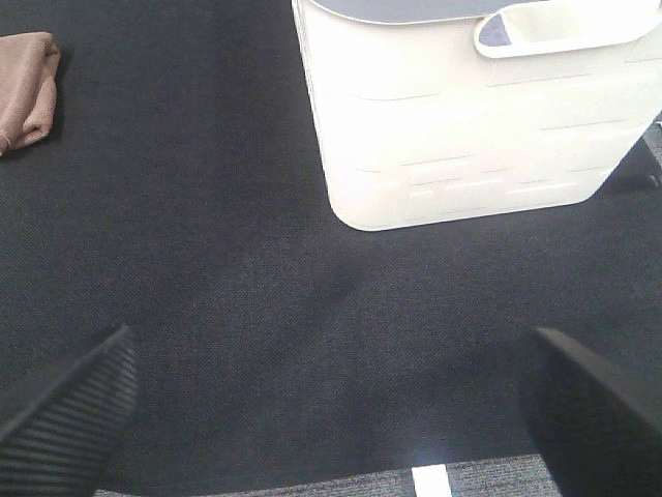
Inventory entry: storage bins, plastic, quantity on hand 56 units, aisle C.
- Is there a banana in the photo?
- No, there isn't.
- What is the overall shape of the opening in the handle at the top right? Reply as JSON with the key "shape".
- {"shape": "elongated rounded"}
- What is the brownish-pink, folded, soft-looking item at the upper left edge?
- It looks like a folded piece of cloth.
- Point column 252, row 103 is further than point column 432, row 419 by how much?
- roughly 15.8 centimetres
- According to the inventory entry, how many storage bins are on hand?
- 56 units
